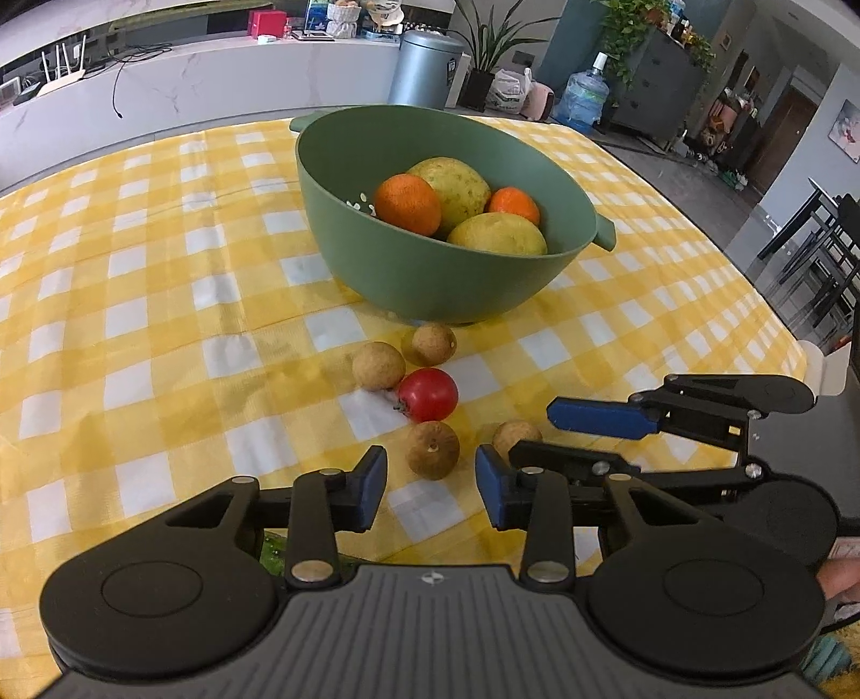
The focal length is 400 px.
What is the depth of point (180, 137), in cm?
32.5
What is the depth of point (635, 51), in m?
1.82
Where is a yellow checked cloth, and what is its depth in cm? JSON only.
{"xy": [180, 336], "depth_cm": 19.6}
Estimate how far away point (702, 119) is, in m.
3.14
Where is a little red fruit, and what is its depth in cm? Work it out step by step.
Position in the image: (428, 394)
Edge pixels: (396, 394), (458, 394)
Apparent size = 458 - 396 = 62 px
Real size ≈ 3.1 cm
Distance from the camera = focal length * real size / apparent size = 400 * 3.1 / 62 = 20.0 cm
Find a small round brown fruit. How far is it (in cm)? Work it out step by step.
Position in the image: (431, 442)
Edge pixels: (433, 421), (433, 479)
Apparent size = 479 - 421 = 58 px
Real size ≈ 2.7 cm
Distance from the camera = focal length * real size / apparent size = 400 * 2.7 / 58 = 18.6 cm
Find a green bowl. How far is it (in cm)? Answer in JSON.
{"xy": [419, 277], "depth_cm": 19.1}
